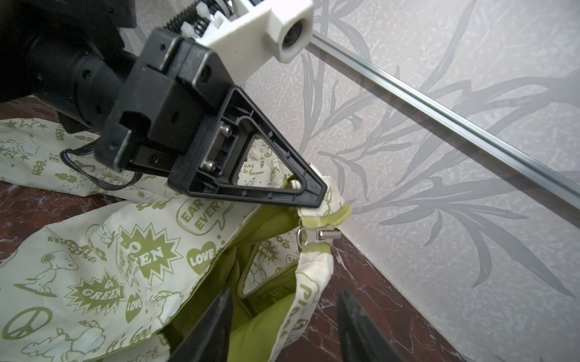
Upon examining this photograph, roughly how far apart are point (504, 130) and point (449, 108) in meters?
0.107

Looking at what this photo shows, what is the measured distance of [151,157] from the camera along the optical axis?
105 millimetres

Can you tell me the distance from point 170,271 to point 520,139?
2.124 ft

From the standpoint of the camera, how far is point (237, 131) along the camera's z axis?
0.394ft

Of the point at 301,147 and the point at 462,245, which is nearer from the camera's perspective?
the point at 462,245

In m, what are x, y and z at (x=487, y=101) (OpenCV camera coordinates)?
(0.435, -0.162, 0.433)

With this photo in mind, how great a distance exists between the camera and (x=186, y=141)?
0.111 m

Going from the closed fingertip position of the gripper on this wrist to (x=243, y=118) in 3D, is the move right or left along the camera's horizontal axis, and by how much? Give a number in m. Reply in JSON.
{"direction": "left", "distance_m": 0.021}

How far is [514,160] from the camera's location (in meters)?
0.398

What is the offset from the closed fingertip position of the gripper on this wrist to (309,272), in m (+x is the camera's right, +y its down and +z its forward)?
(0.017, 0.000, 0.027)

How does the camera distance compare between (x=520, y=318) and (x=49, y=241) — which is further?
(x=520, y=318)

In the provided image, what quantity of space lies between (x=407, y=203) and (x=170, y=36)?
61.3cm

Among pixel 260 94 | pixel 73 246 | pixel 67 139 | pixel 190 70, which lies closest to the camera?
pixel 190 70

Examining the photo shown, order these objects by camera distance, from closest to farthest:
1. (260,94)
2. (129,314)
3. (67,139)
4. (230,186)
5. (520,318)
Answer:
(230,186)
(129,314)
(67,139)
(520,318)
(260,94)

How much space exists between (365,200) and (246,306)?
44.3 centimetres

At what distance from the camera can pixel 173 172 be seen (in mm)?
114

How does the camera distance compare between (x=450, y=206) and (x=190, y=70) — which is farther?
(x=450, y=206)

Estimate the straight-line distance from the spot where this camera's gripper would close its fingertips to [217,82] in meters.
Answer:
0.103

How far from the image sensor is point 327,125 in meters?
0.656

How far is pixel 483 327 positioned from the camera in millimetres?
488

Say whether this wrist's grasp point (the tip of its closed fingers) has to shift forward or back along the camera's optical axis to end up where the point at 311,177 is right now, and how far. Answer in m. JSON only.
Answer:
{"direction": "forward", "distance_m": 0.031}

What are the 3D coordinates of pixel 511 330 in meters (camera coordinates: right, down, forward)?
(0.518, 0.311, 0.460)

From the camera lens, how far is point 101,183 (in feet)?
1.122

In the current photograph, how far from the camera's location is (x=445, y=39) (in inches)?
18.08

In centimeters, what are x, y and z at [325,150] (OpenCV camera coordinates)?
(14.0, -9.9, 67.0)

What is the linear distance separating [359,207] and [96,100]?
627 mm

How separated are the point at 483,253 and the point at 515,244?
0.057 m
